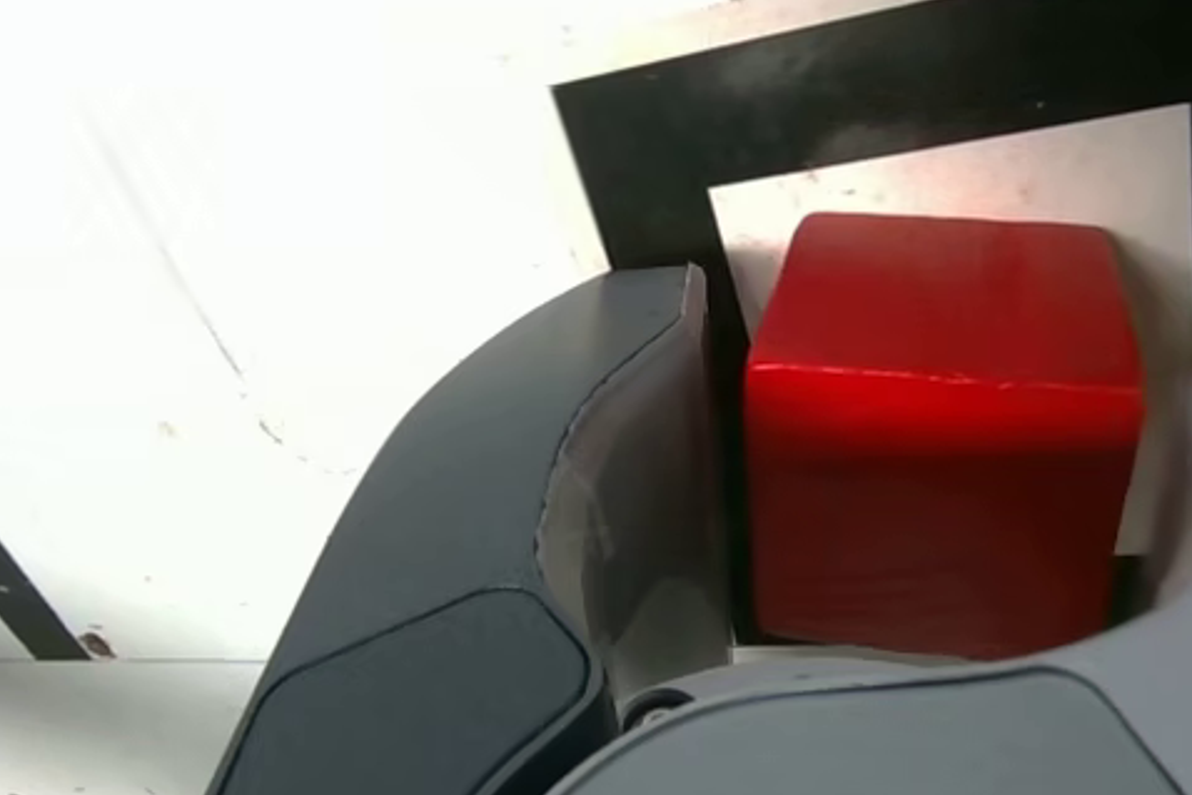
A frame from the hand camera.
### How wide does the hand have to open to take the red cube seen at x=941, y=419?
4 cm.

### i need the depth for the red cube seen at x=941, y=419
10 cm.

